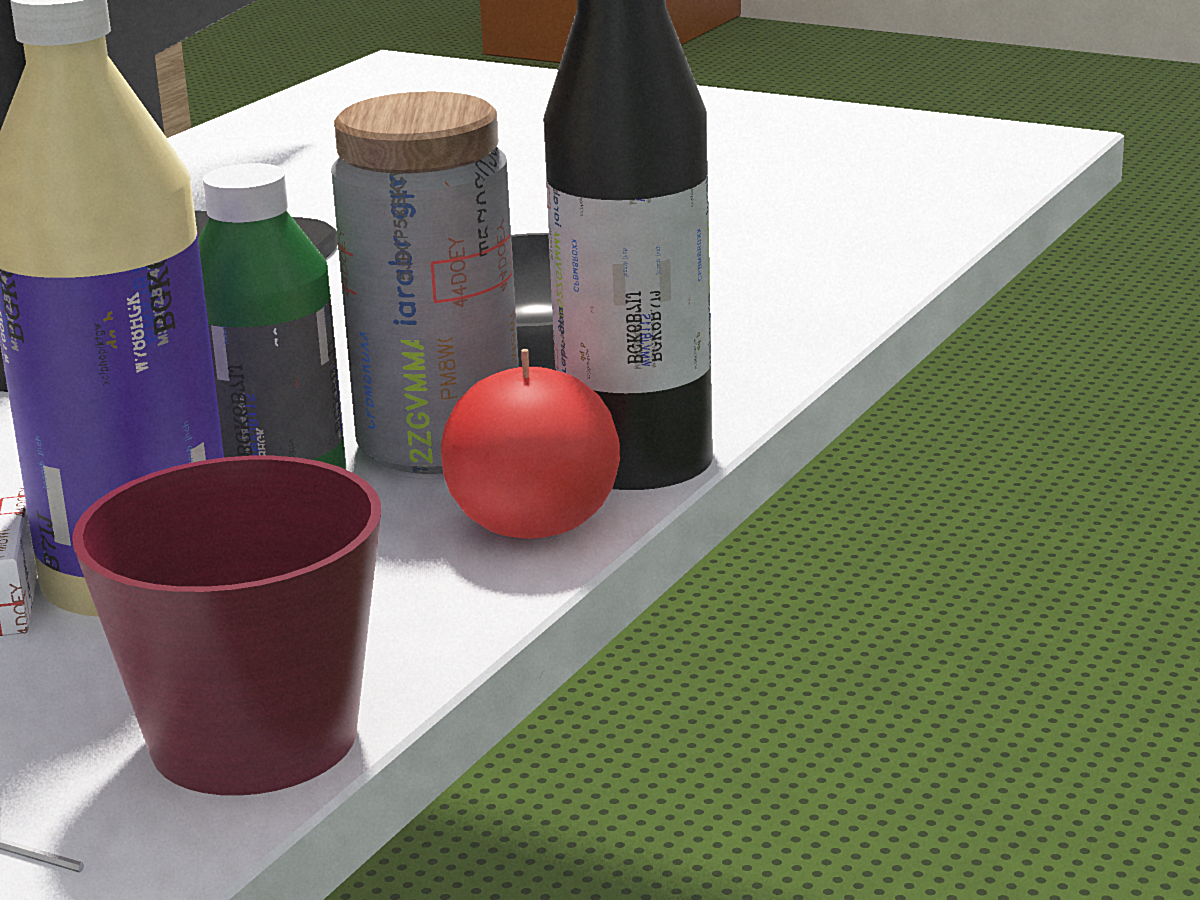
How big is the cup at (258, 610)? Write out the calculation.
Physical size ~ 10.6 cm
Edges: (203, 460), (319, 774)
Size in pixels = sqrt((319 - 203)**2 + (774 - 460)**2) = 335 px
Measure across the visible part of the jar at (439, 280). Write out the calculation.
Physical size ~ 6.5 cm
Edges: (342, 290), (513, 274)
Size in pixels = sqrt((513 - 342)**2 + (290 - 274)**2) = 172 px
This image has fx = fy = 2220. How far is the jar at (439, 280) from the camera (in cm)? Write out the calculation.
Depth = focal length * physical size / size in pixels = 2220 * 6.5 / 172 = 83.9 cm
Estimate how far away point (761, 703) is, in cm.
190.3
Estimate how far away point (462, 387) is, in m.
0.845
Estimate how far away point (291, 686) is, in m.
0.644
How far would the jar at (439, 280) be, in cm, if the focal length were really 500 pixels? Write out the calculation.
Depth = focal length * physical size / size in pixels = 500 * 6.5 / 172 = 18.9 cm
